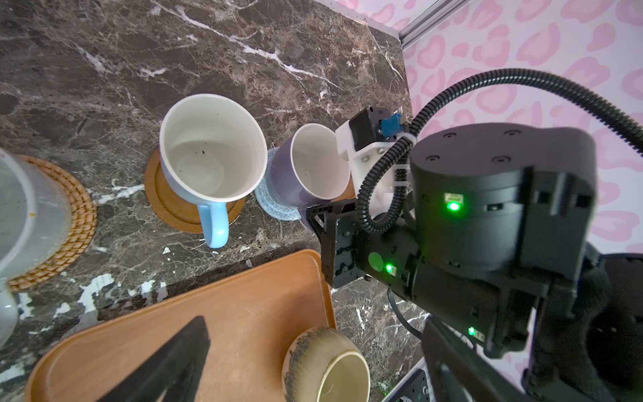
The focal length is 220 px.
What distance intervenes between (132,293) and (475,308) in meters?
0.295

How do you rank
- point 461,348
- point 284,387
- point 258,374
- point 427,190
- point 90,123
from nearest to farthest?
point 461,348
point 427,190
point 90,123
point 284,387
point 258,374

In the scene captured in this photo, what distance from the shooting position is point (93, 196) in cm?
21.9

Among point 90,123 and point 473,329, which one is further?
point 90,123

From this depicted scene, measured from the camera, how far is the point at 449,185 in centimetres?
9.9

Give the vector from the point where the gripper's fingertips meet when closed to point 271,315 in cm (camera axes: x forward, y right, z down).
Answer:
(21.0, -5.7, 9.5)

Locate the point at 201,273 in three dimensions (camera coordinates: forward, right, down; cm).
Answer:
(26.5, -13.2, 8.0)

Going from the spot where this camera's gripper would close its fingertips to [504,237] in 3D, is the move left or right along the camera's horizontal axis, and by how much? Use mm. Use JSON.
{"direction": "right", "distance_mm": 85}

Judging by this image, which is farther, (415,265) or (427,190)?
(415,265)

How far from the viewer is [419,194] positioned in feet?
0.381

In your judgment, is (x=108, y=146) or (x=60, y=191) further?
(x=108, y=146)

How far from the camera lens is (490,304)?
0.122m

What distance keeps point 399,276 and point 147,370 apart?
0.152 meters

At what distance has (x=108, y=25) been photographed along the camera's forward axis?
239 mm

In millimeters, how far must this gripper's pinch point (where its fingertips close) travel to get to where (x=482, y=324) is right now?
98

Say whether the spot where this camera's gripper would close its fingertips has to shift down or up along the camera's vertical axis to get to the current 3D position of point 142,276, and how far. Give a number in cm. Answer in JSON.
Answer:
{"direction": "down", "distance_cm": 2.3}

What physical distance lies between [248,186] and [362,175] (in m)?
0.103

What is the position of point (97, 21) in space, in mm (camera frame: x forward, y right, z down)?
(235, -225, -176)

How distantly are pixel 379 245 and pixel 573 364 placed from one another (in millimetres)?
109

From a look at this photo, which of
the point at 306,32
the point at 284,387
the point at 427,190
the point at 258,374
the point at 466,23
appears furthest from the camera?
the point at 466,23

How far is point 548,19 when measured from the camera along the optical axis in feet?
1.388

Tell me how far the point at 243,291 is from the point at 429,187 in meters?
0.257

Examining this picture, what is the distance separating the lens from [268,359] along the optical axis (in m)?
0.296

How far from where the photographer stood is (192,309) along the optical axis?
0.830ft

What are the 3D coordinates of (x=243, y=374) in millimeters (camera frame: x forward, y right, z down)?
(277, -86, 201)

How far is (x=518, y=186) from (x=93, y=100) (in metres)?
0.345

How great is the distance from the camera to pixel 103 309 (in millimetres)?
215
